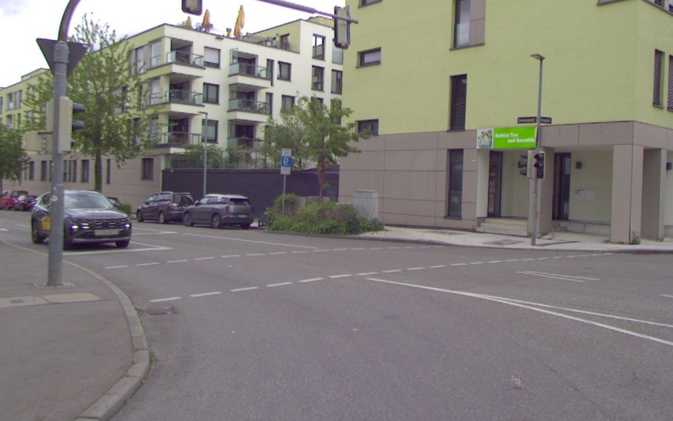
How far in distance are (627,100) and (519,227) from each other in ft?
19.4

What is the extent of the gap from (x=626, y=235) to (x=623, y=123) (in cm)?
358

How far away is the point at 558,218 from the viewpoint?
25.6 metres

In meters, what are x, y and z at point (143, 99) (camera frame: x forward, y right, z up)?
(42.32, -13.91, 7.72)

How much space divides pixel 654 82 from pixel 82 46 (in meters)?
18.7

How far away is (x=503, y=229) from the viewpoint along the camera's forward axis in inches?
930

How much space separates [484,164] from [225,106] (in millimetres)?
29521

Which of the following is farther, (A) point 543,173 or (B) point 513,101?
(B) point 513,101

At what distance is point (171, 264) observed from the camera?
12.9m

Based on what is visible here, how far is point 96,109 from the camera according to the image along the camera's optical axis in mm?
37994

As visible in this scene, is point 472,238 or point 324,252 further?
point 472,238

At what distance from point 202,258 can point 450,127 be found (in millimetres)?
14832

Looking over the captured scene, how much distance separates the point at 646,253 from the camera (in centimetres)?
1788

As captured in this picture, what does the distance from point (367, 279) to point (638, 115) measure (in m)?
13.8

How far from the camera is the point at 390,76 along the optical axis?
27837 mm

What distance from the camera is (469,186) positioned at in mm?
24736

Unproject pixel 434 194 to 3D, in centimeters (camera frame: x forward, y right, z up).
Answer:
(2604, 423, 69)

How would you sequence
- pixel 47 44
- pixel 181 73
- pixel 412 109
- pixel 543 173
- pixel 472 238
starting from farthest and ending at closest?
pixel 181 73, pixel 412 109, pixel 472 238, pixel 543 173, pixel 47 44

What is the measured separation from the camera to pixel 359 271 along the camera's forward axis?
1172 cm

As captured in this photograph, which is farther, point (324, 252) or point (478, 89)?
point (478, 89)

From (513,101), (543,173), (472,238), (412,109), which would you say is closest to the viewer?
(543,173)

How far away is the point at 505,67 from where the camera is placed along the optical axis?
23.5 meters

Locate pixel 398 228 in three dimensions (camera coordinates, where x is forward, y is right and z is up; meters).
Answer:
(24.41, 2.51, -0.71)
